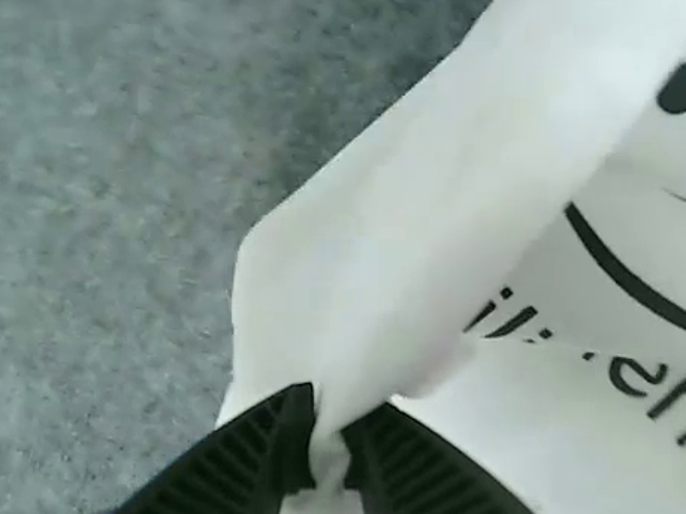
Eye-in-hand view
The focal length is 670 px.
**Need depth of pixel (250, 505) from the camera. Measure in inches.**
about 4 in

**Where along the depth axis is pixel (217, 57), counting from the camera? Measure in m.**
about 0.20 m

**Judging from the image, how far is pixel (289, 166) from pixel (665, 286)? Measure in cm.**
about 10 cm

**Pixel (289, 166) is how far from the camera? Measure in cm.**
about 19 cm

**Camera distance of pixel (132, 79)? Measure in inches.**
about 8 in

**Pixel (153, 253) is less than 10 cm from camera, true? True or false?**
false

